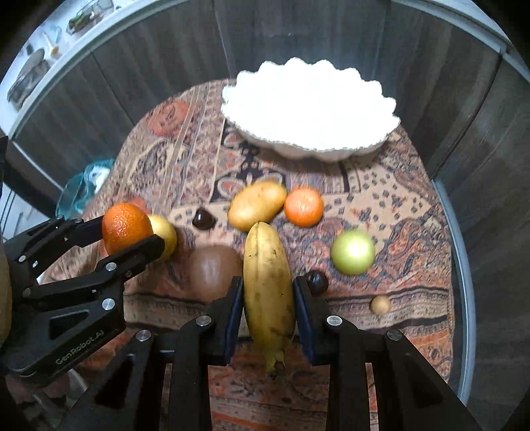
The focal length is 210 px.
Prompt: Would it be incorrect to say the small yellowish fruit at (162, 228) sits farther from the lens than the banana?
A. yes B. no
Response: B.

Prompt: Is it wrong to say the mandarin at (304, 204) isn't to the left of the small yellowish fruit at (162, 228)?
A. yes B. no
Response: B.

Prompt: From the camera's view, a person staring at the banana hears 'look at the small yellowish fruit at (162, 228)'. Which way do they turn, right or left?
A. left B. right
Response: A.

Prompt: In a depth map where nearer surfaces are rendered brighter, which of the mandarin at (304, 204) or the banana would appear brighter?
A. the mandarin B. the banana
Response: B.

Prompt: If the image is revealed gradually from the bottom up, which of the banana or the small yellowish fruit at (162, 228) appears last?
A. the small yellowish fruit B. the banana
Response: A.

